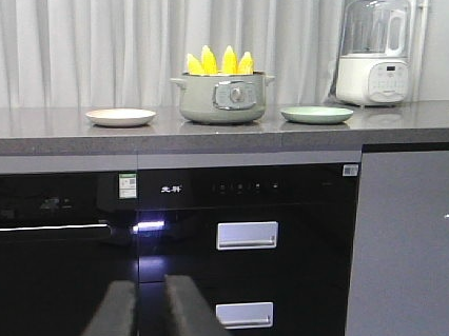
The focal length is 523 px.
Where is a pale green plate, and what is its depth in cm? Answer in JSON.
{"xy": [317, 114], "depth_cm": 154.8}
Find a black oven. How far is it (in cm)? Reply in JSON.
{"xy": [12, 269], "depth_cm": 135.2}
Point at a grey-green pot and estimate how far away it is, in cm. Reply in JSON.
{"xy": [223, 99], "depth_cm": 138.3}
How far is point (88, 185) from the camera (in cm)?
132.6
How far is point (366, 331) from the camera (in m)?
1.52
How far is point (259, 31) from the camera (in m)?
1.90
